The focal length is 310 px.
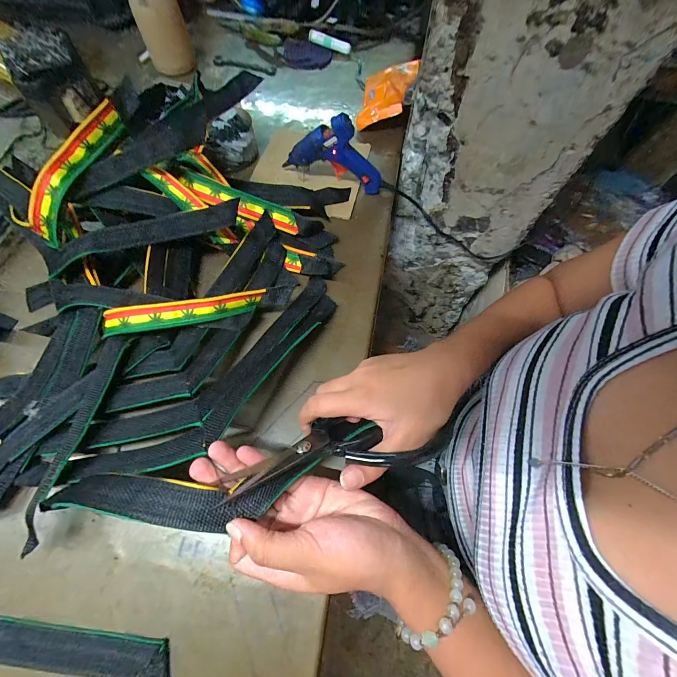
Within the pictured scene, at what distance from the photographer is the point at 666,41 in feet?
0.856

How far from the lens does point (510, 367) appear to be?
0.253 meters

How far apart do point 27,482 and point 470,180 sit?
0.576 m

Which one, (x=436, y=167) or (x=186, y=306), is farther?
(x=436, y=167)

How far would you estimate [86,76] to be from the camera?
455 millimetres

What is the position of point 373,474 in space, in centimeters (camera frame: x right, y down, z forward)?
(2.5, 9.8, 22.4)

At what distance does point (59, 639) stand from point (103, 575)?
0.156 ft

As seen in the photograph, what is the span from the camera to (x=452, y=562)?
22.5 cm

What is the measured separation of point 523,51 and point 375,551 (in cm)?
42.9

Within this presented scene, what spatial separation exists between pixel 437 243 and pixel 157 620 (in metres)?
0.564

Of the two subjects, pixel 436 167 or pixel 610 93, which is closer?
pixel 610 93

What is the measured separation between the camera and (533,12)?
260 mm

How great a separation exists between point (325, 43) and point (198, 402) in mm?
750

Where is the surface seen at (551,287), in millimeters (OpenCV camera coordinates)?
(220, -53, 322)

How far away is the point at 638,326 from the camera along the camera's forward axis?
18.3 cm

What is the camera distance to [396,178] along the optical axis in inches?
20.77

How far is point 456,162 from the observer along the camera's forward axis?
0.388 m

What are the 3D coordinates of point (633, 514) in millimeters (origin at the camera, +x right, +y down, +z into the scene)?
(145, 87, 153)

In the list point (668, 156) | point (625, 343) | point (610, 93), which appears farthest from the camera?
point (668, 156)

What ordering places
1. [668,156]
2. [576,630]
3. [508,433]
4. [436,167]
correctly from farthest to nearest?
[668,156] → [436,167] → [508,433] → [576,630]

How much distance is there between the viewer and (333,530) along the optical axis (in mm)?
191

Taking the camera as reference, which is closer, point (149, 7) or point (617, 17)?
point (617, 17)

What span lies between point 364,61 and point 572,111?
45.9 centimetres
